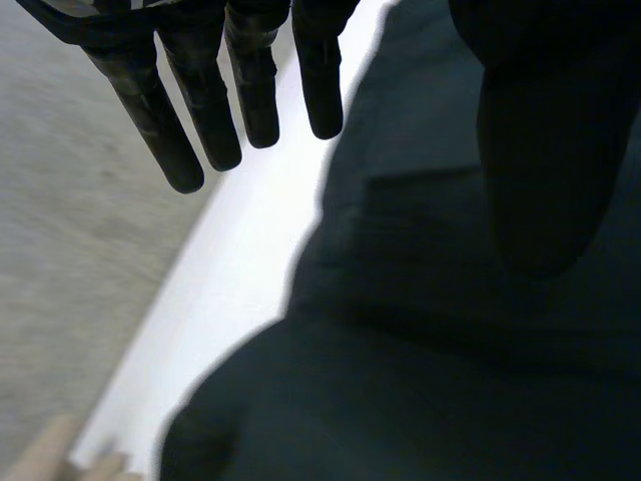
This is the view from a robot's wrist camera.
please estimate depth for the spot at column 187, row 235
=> 64.1 centimetres.
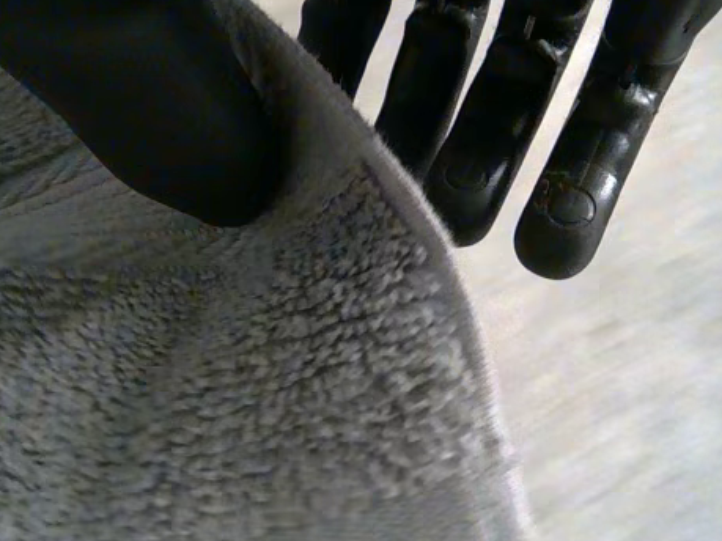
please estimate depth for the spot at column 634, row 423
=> 67.1 centimetres.
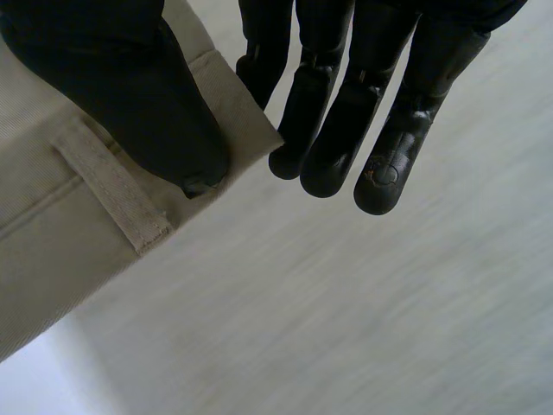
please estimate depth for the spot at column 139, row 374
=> 52.3 centimetres.
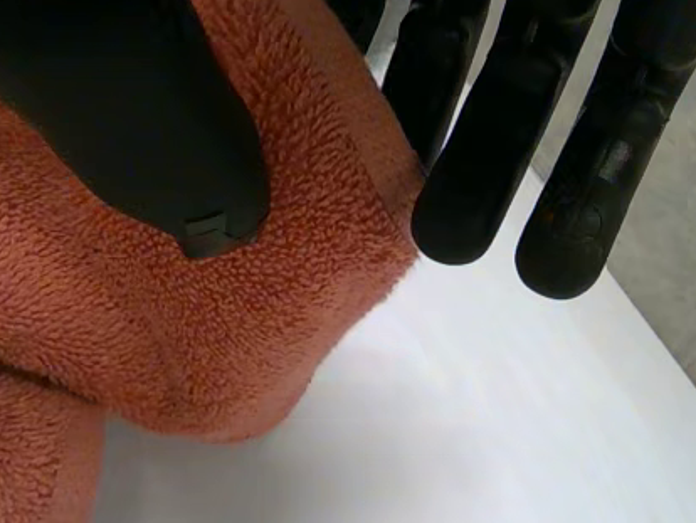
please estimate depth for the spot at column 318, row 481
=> 22.6 centimetres.
